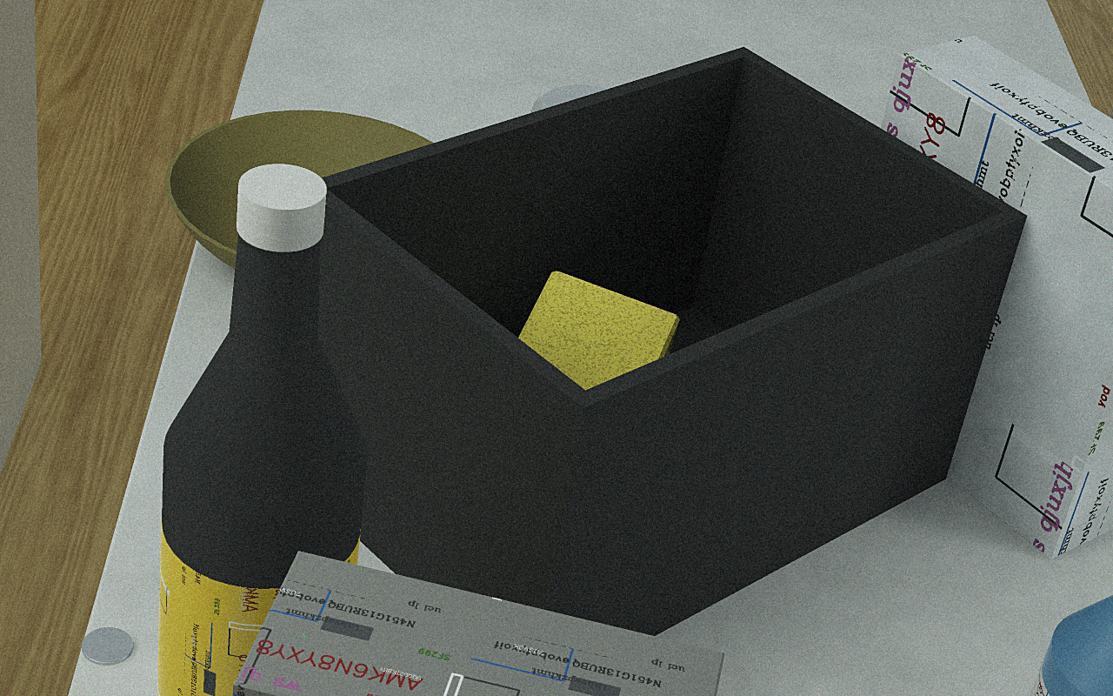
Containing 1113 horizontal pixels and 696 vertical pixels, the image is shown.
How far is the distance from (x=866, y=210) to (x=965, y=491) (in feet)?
0.534

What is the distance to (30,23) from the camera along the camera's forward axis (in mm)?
2297

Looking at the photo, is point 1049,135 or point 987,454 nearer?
point 1049,135

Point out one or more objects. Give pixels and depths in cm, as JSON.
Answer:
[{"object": "coin", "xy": [107, 645], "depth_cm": 92.7}]

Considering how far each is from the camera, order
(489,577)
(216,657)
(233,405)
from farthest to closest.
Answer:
(489,577) > (216,657) > (233,405)

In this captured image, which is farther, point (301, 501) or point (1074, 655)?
point (1074, 655)

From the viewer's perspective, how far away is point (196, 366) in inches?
43.68

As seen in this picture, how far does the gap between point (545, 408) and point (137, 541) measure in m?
0.247

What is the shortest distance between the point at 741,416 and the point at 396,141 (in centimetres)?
41.0

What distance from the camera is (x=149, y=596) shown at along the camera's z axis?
3.149 ft

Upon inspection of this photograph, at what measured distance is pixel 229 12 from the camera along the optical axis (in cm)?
343.7

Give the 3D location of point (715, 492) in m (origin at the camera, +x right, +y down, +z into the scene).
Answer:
(0.074, 0.067, 0.950)

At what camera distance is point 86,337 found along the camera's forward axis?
2646 mm

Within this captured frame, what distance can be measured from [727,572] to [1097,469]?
0.670 feet

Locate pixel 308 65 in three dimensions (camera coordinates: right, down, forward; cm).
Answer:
(-17.1, -19.4, 140.4)

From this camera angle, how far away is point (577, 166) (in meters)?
1.071

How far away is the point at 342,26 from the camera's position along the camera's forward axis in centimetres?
145.7

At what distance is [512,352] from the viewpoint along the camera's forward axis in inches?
34.05
